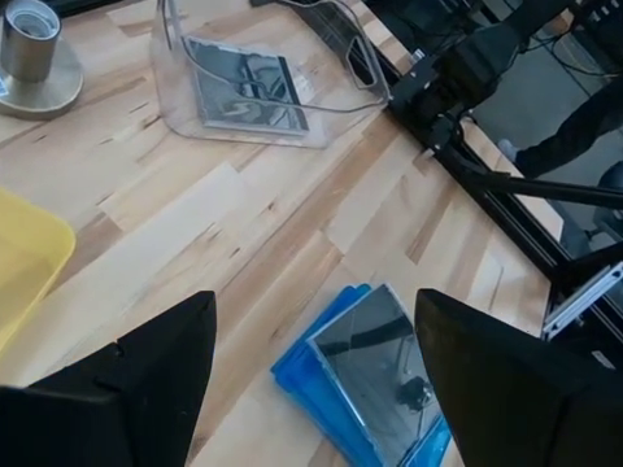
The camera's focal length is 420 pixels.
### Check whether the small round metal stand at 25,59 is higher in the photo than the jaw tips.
yes

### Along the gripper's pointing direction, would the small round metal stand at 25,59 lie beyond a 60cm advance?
no

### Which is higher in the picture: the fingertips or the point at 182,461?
the fingertips

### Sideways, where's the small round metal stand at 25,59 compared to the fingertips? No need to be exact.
left: 22cm

